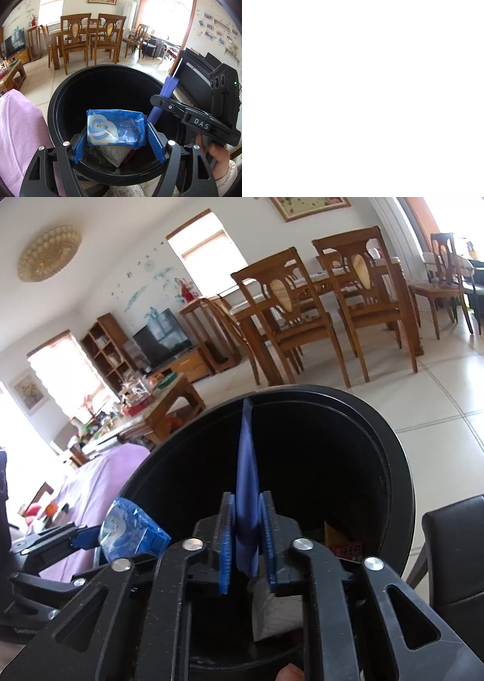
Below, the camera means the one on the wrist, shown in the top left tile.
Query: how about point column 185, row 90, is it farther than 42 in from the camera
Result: Yes.
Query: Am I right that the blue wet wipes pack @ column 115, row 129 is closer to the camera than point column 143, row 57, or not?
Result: Yes.
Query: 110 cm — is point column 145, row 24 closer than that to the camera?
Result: No.
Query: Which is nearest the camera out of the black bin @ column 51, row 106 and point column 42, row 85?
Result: The black bin @ column 51, row 106.
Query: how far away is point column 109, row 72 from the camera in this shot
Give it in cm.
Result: Around 25.6 cm.
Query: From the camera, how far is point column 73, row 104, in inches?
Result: Around 7.7 in.
